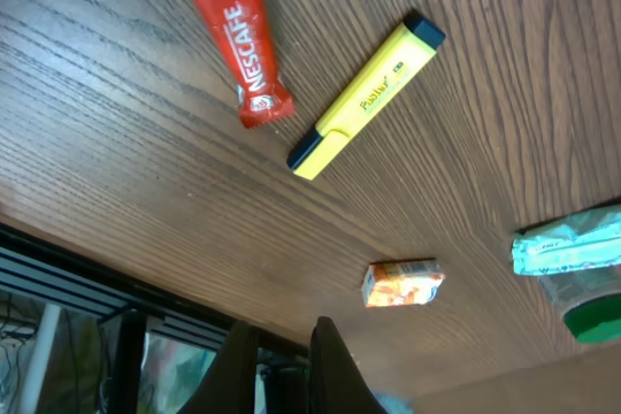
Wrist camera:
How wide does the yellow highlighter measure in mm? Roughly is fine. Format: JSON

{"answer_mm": 23}

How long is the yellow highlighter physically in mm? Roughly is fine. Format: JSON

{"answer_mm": 114}

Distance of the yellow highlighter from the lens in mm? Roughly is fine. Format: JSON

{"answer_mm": 193}

